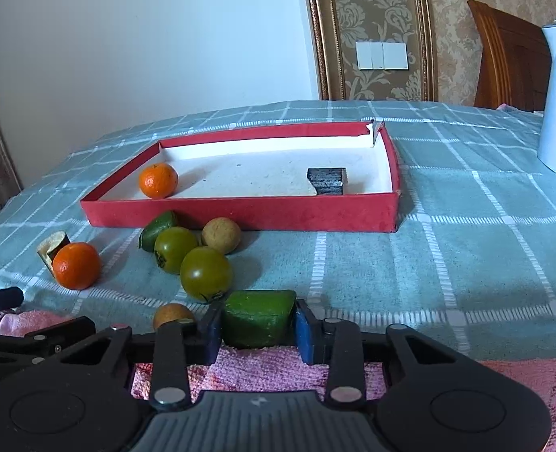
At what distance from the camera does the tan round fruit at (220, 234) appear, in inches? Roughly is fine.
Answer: 8
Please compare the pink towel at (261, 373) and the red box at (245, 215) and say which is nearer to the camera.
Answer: pink towel
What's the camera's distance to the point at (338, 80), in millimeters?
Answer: 800
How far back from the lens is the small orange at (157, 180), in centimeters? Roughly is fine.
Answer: 30
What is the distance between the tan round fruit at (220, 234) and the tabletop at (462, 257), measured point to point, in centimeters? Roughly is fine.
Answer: 18
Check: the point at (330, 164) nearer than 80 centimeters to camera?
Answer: yes
